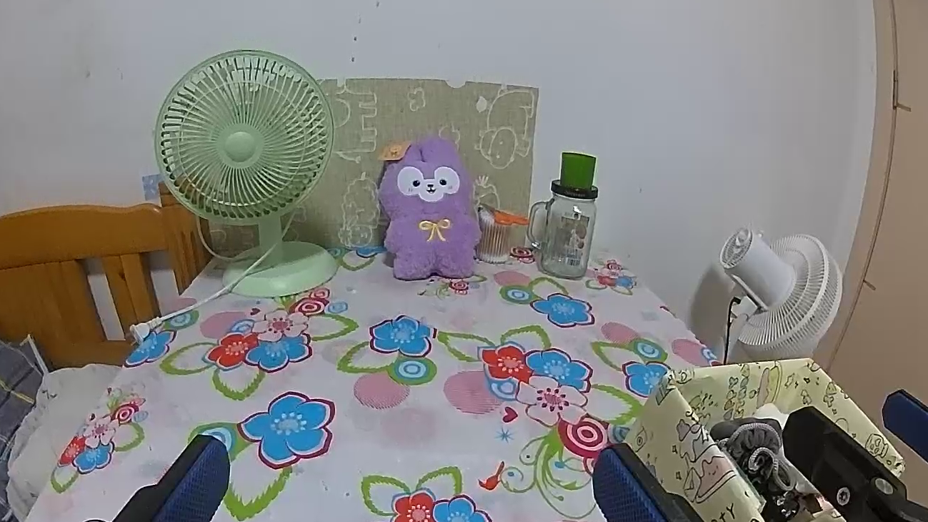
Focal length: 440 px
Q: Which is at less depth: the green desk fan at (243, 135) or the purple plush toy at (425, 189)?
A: It's the green desk fan.
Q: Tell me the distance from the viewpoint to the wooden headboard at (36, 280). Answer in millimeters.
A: Around 667 millimeters.
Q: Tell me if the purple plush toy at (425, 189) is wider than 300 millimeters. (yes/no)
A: No
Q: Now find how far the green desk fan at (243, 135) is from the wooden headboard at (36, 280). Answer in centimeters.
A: I'd say 64.8 centimeters.
